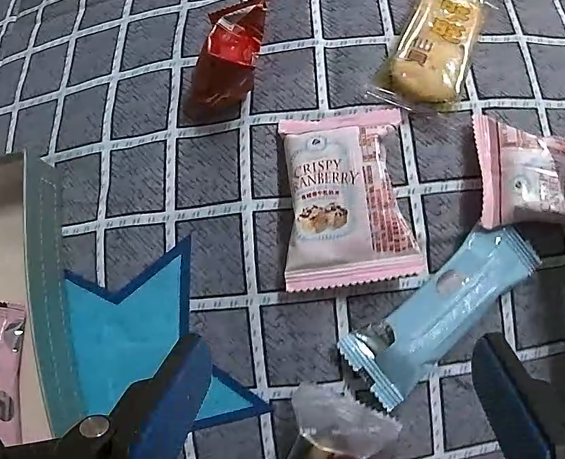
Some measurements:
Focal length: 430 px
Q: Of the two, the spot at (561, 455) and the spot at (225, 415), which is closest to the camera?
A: spot at (561, 455)
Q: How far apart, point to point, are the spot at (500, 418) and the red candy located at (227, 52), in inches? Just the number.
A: 7.1
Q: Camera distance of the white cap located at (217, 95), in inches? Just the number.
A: white cap not visible
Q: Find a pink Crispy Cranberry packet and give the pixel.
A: (343, 200)
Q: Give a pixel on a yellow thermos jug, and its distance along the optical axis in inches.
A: not visible
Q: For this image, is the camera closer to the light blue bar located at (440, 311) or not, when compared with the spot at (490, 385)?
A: no
